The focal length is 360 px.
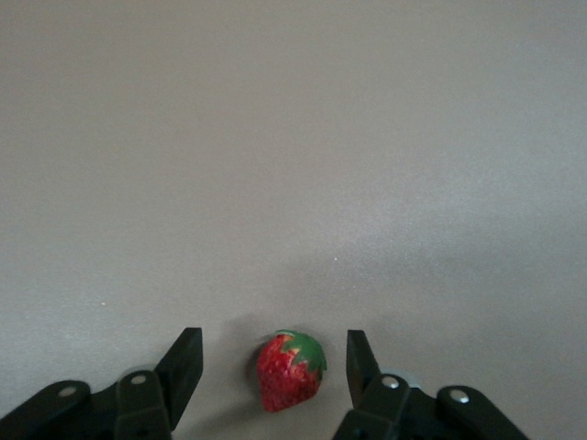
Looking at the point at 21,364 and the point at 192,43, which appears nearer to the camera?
the point at 21,364

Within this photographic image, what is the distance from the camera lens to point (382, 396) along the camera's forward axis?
0.106 meters

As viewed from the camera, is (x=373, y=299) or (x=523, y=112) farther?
(x=523, y=112)

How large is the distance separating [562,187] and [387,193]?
0.111 meters

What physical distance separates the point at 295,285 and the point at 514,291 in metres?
0.122

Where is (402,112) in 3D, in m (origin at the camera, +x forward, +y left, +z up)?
(0.217, -0.065, 0.068)

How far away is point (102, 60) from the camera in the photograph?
0.207 meters

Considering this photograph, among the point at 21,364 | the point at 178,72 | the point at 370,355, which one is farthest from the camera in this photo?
the point at 178,72

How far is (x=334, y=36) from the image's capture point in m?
0.225

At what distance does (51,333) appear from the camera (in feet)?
0.562

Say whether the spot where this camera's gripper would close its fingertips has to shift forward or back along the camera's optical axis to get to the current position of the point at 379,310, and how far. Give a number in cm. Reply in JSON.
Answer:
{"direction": "forward", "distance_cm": 2.3}

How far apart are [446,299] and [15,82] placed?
26.9 centimetres

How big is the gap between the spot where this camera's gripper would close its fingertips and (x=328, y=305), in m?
0.040

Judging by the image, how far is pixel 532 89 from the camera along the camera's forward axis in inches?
9.03

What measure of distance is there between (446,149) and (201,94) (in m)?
0.149

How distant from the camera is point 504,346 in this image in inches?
7.45

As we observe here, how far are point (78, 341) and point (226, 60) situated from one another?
0.174m

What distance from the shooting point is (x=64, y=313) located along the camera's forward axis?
17.4 cm

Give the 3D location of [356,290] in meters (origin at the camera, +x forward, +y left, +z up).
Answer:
(0.189, -0.032, -0.035)

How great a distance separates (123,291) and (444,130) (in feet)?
0.668

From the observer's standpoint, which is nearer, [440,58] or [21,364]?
[21,364]

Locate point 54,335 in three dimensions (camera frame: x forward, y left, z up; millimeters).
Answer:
(171, 118, -54)

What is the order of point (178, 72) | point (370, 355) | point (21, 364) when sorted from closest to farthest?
point (370, 355)
point (21, 364)
point (178, 72)

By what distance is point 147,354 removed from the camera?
17.3 cm

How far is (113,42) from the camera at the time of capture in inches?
8.27

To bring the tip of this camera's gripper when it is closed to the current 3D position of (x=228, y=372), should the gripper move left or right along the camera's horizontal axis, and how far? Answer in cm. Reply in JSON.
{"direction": "left", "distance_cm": 2.3}

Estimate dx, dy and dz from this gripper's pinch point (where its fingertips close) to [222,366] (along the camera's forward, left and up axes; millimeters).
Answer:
(10, 26, -8)
